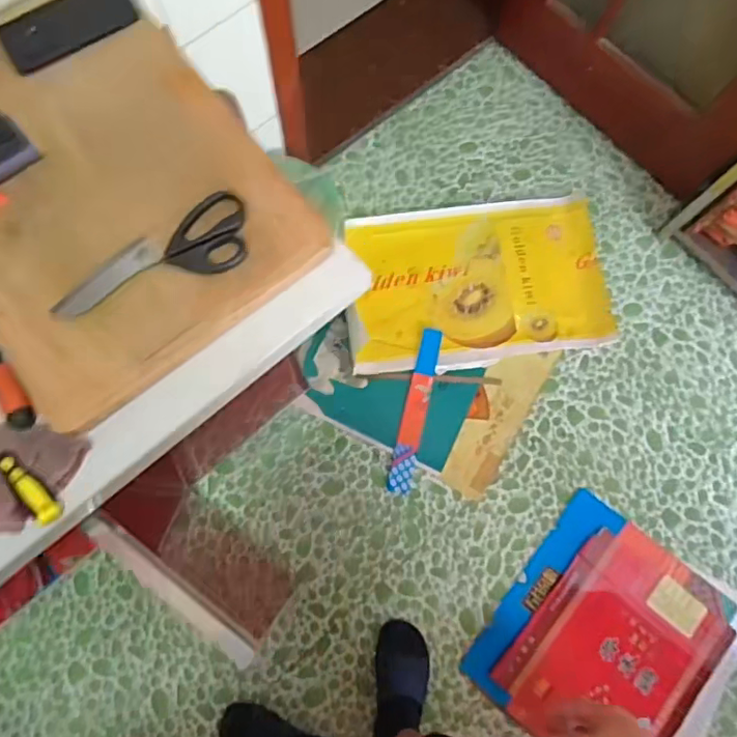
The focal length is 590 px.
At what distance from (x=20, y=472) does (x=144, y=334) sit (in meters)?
0.18

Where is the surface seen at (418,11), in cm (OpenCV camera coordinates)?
(13.2, -94.7, 150.0)

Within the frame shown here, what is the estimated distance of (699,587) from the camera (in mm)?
1305

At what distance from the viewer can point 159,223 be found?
60.2 cm

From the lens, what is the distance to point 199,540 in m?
1.28

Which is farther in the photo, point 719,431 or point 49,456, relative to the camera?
point 719,431

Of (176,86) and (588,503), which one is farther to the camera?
(588,503)

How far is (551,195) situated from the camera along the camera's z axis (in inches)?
57.80

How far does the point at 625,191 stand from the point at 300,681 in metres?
1.37

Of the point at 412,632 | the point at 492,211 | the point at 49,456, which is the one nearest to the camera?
the point at 49,456

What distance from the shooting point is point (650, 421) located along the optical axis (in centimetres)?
139.5

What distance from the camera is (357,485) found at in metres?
1.34

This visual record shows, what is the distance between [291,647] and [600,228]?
1.22 meters

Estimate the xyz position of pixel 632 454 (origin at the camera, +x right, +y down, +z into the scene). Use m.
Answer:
(0.604, 0.192, 1.384)

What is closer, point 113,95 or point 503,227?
point 113,95

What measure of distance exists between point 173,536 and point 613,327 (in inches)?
43.77

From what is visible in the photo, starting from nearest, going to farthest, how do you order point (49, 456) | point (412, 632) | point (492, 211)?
1. point (49, 456)
2. point (412, 632)
3. point (492, 211)

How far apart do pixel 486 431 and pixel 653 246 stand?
62.5cm

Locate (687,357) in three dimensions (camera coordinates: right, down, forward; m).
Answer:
(0.757, -0.032, 1.424)

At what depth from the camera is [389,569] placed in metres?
1.31

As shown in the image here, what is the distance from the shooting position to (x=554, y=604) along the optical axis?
51.26 inches

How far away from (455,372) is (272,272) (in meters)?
0.84

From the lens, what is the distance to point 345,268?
64.4cm
